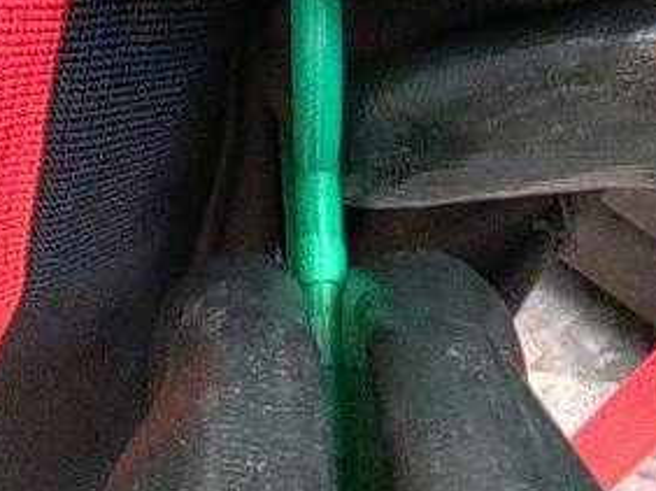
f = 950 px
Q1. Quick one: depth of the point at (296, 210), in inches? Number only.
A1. 3.7

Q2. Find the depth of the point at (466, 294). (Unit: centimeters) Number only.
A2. 8.2

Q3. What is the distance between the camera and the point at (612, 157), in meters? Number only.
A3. 0.105

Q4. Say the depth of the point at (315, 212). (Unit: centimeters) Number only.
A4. 9.3

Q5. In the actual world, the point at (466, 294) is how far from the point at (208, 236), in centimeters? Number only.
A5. 4.2

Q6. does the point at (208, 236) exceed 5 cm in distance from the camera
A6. yes

